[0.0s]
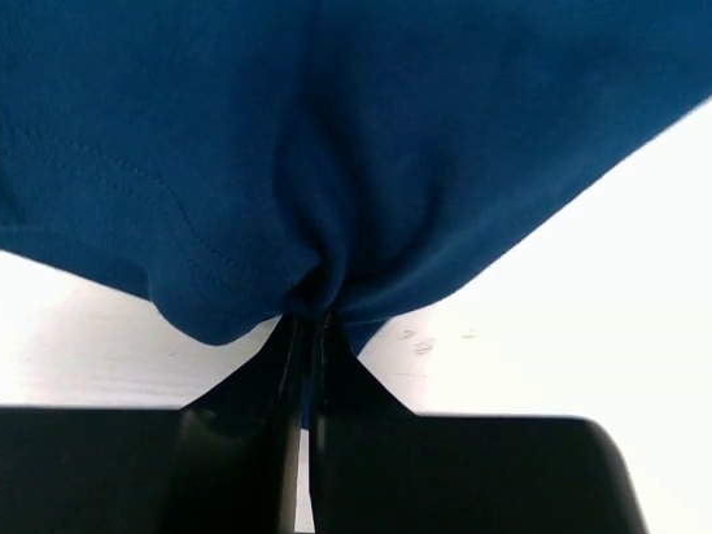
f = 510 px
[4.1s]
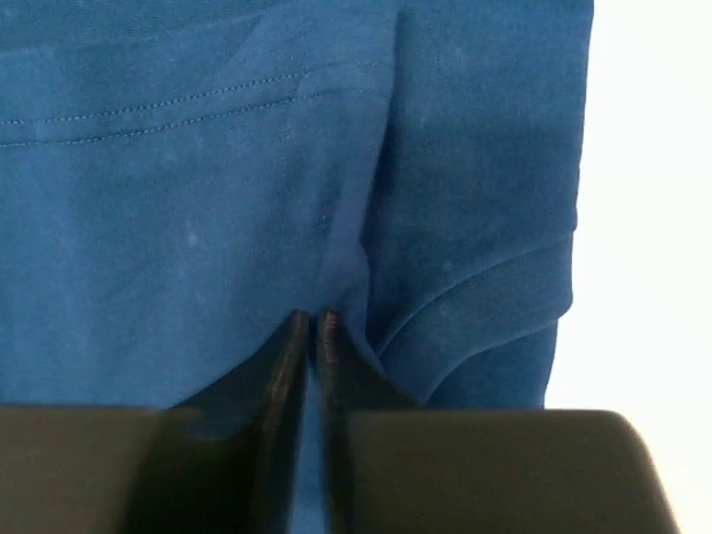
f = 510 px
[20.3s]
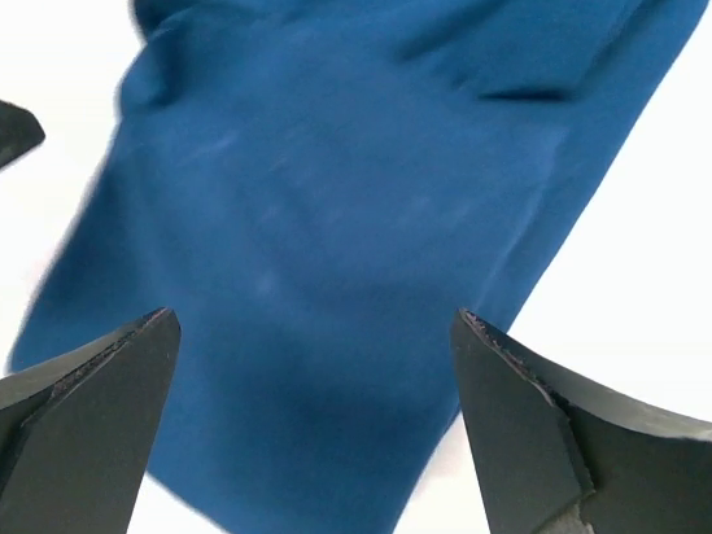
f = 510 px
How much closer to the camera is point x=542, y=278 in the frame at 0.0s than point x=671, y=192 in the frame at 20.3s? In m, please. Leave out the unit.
0.059
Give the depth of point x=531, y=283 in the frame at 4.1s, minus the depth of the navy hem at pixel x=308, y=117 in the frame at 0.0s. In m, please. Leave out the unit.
0.024
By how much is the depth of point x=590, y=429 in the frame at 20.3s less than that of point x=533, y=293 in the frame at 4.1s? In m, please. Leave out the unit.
0.075
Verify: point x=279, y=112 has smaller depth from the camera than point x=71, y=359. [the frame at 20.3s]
No
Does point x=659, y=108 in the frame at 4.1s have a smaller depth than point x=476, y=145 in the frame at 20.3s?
Yes
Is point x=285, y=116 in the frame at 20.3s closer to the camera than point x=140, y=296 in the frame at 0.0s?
No
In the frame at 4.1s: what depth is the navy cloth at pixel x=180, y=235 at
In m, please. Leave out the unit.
0.156
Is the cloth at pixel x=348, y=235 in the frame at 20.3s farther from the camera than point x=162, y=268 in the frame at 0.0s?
Yes
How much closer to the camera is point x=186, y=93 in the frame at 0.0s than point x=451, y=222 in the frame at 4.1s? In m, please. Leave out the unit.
0.032
